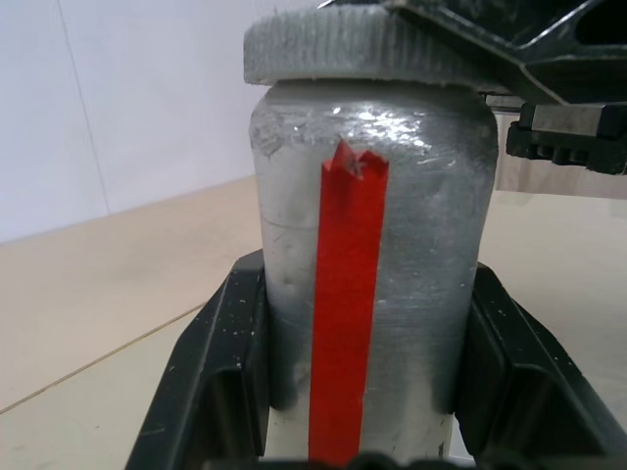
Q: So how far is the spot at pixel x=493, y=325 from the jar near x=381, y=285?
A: 2.1 cm
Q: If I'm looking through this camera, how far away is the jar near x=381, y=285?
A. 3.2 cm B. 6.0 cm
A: B.
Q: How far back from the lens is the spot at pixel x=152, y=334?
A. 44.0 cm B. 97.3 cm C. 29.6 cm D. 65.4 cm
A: C.
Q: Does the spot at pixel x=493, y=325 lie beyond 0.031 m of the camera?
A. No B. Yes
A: B.
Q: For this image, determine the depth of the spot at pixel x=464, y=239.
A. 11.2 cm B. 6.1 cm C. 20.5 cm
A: B.
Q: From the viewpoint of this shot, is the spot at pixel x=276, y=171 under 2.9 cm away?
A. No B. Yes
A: A.
